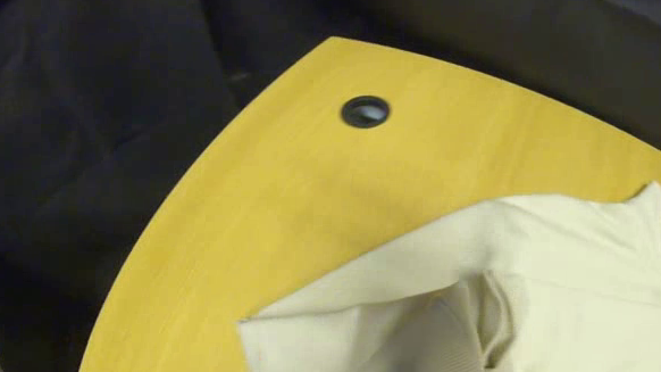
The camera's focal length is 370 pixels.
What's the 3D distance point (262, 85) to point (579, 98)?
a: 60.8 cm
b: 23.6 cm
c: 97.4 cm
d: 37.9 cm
a
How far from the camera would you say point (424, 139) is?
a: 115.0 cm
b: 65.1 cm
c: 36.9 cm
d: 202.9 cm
c
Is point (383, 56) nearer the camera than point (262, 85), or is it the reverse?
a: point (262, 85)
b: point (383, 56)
b
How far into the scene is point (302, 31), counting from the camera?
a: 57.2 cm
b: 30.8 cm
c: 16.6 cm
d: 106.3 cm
a
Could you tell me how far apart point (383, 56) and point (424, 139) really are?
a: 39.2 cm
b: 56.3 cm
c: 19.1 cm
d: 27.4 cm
c
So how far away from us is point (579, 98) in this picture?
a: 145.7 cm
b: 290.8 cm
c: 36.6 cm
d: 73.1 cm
c
